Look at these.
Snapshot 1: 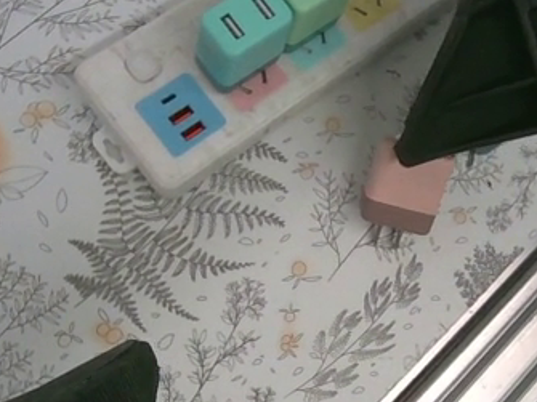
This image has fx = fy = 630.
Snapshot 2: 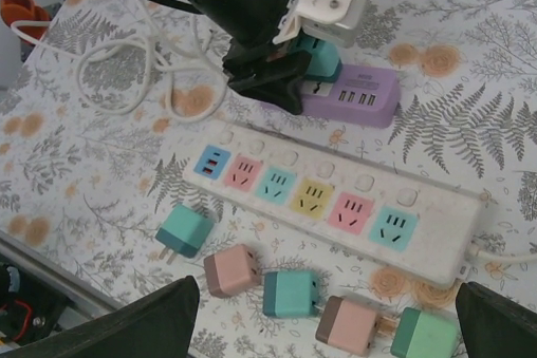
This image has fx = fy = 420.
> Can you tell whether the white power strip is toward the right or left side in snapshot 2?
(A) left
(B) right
B
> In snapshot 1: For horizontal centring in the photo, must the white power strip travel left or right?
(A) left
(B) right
B
